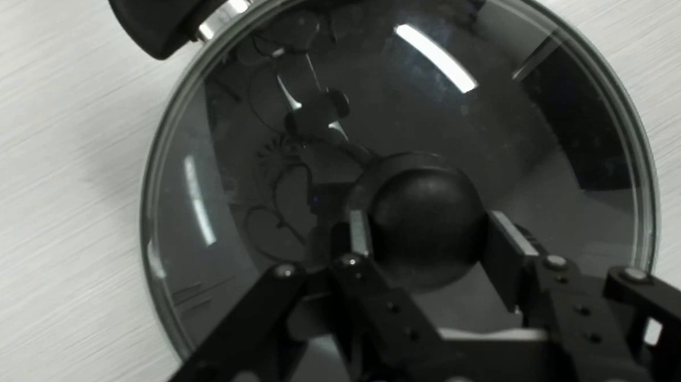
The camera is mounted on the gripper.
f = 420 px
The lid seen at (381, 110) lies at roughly 21 cm from the camera.
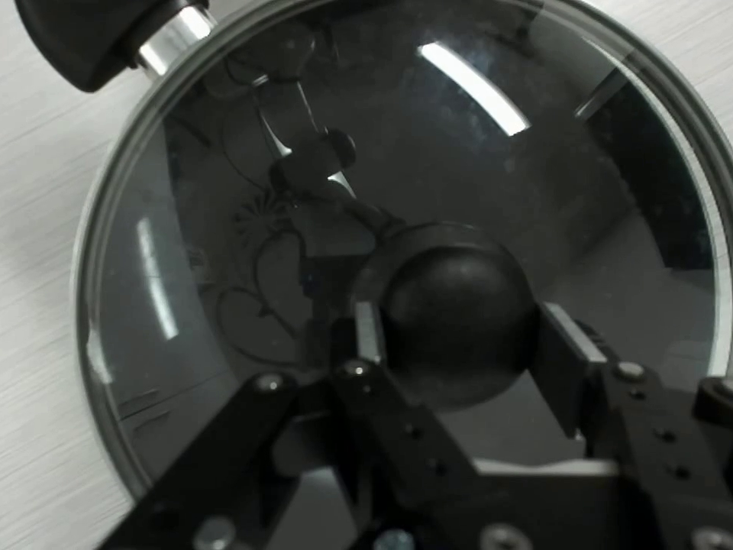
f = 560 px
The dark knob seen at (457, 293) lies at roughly 16 cm from the camera.
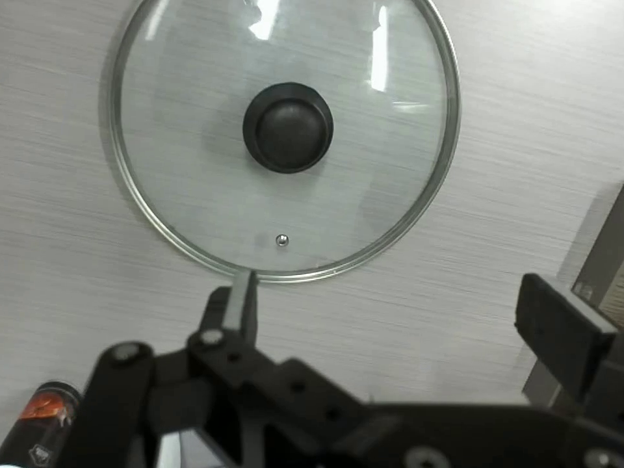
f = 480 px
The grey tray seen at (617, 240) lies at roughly 39 cm from the camera.
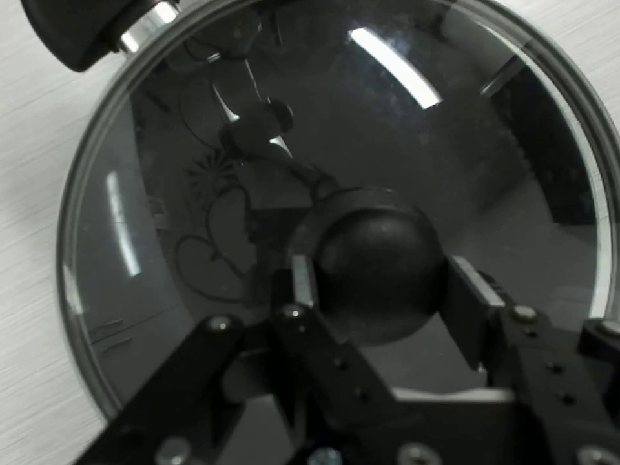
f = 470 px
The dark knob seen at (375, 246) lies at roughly 16 cm from the camera.
